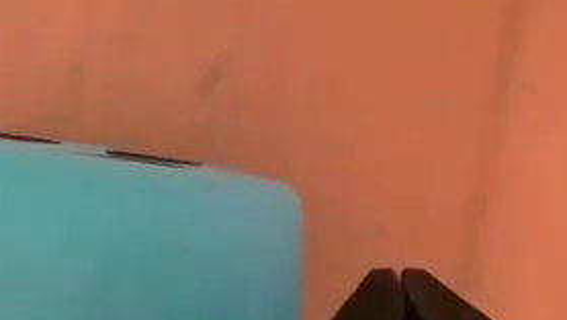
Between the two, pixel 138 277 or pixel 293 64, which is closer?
pixel 138 277

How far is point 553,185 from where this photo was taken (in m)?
0.15

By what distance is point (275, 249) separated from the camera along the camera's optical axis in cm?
7.3

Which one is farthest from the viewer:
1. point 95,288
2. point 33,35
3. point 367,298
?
point 33,35

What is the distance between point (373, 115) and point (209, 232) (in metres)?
0.09

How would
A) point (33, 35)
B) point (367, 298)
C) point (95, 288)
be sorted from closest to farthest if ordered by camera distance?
point (95, 288), point (367, 298), point (33, 35)

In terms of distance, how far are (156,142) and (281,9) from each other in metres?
0.04

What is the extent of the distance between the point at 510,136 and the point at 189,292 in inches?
4.28

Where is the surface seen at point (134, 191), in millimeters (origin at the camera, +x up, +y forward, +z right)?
(-3, 70, -15)

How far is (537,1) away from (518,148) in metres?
0.04

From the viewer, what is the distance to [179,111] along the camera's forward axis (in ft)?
0.49

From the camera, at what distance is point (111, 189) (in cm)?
6.9

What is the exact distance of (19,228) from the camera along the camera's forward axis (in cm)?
6.6

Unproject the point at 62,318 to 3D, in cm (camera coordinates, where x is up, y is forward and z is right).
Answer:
(-1.6, 6.6, -2.2)

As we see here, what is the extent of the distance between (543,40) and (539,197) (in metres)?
0.04

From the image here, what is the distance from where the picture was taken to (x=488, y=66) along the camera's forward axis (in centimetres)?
15.4

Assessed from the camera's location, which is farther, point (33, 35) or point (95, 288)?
point (33, 35)

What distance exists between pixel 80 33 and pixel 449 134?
0.09 metres

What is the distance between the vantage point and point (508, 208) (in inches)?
6.06

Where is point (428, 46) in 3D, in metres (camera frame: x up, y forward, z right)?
(0.026, 0.153, 0.034)

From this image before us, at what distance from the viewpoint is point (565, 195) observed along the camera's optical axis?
155mm

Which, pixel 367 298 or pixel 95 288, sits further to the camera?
pixel 367 298

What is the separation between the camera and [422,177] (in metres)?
0.15
